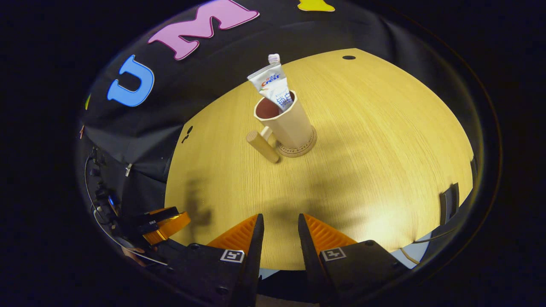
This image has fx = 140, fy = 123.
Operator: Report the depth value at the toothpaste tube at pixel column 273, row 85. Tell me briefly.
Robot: Around 17.5 centimeters.
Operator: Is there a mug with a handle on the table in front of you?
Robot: Yes, a mug with a handle is on the table.
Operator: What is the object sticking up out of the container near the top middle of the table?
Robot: It is a tube that looks like toothpaste.
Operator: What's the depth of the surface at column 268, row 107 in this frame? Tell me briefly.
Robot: Approximately 24.6 centimeters.
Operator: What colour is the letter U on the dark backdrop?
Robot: The letter U is blue.
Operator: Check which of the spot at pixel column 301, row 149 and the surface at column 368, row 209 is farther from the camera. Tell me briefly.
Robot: That's the spot at pixel column 301, row 149.
